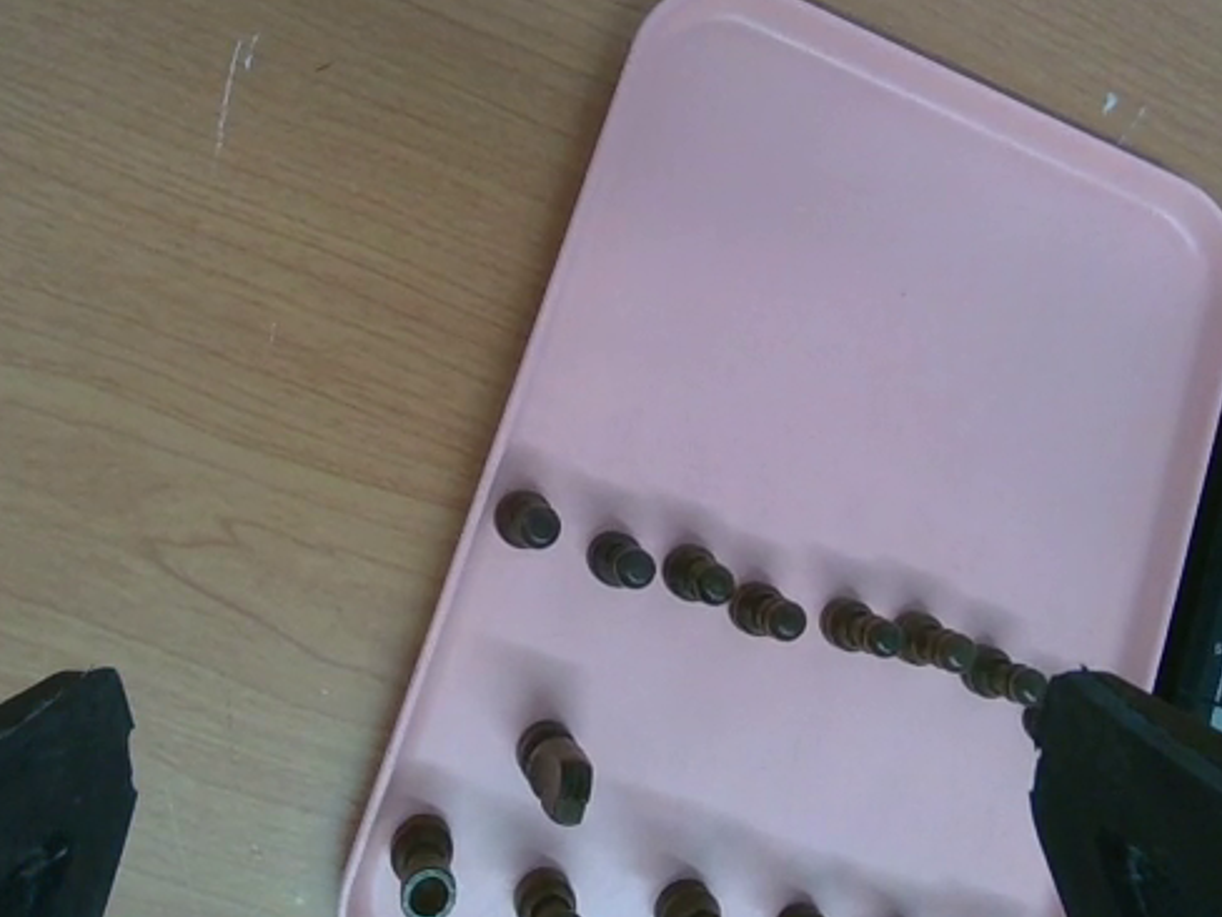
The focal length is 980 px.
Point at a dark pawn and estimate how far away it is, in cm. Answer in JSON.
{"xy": [617, 559], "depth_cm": 26.7}
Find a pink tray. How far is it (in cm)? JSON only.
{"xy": [890, 336], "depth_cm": 30.4}
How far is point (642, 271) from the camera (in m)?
0.29
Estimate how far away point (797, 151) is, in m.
0.30
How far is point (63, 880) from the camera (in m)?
0.08
